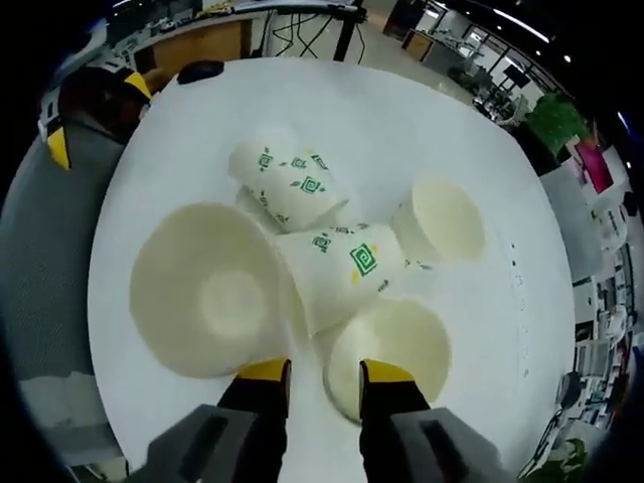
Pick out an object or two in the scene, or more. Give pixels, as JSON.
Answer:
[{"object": "big upright cup", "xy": [207, 302]}]

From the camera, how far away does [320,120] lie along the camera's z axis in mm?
241

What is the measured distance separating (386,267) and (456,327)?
0.14 m

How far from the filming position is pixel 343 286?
11.6 centimetres

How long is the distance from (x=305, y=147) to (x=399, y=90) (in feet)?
1.24

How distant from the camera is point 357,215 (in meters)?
0.20

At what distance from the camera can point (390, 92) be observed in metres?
0.31

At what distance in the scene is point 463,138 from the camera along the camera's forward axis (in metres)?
0.32

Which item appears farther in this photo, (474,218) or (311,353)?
(311,353)

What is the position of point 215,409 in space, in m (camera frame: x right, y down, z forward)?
(-0.039, 0.056, 0.054)

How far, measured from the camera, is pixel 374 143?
0.24 m

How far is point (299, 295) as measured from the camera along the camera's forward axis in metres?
0.11

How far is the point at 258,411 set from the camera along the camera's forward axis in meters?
0.06

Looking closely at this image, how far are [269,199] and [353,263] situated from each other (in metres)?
0.07

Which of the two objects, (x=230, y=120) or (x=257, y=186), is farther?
(x=230, y=120)

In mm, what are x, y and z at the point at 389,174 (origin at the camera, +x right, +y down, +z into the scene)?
(80, -99, 232)

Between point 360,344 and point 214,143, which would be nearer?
point 360,344

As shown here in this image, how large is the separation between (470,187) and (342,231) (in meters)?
0.28
